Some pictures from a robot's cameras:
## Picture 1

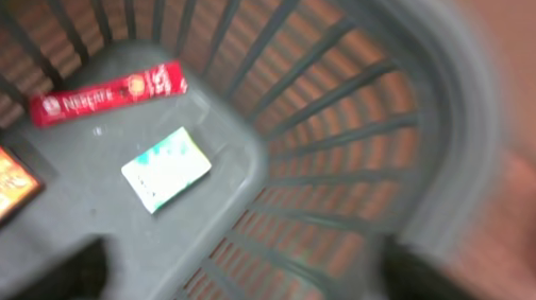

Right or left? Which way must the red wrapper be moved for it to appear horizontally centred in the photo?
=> right
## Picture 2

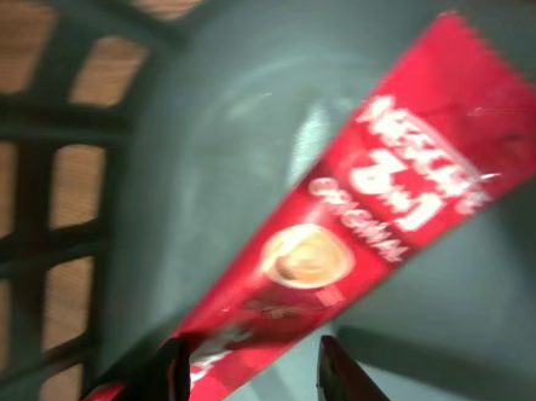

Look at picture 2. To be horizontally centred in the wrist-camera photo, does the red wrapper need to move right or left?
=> left
